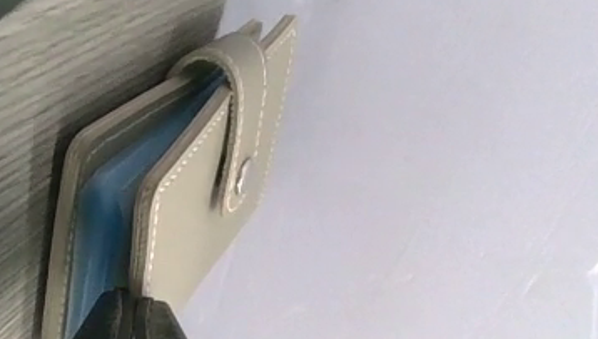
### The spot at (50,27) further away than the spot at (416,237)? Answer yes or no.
no

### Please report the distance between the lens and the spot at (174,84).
In camera coordinates, the spot at (174,84) has a depth of 16.9 cm.

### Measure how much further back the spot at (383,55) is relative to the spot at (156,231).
How much farther the spot at (383,55) is than the spot at (156,231) from the camera: 8.0 cm.

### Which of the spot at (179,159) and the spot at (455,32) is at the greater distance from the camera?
Comparing the spot at (455,32) and the spot at (179,159), the more distant object is the spot at (455,32).

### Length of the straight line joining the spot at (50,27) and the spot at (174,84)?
Measured in 3D, the distance from the spot at (50,27) to the spot at (174,84) is 4.5 cm.

